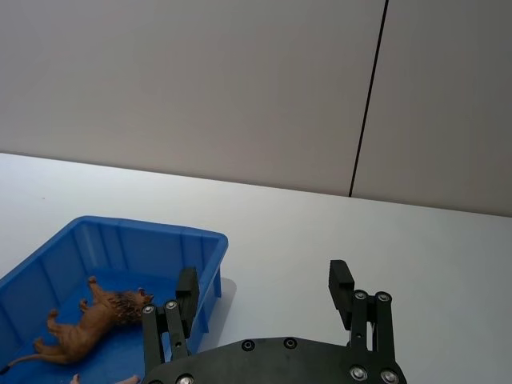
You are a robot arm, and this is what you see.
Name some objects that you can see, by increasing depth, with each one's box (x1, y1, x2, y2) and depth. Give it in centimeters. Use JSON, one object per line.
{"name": "brown lion figurine", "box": [0, 277, 153, 374], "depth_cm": 29.5}
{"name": "blue plastic bin", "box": [0, 217, 228, 384], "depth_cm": 36.3}

